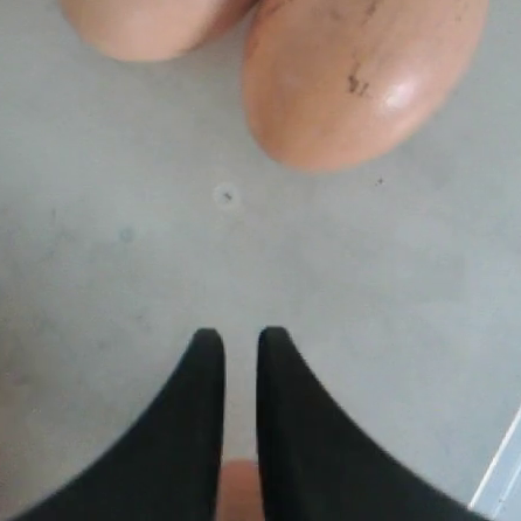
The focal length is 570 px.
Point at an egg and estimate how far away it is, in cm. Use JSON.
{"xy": [361, 47], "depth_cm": 9.8}
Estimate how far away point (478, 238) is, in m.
0.157
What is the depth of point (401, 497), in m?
0.065
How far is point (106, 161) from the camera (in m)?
0.156
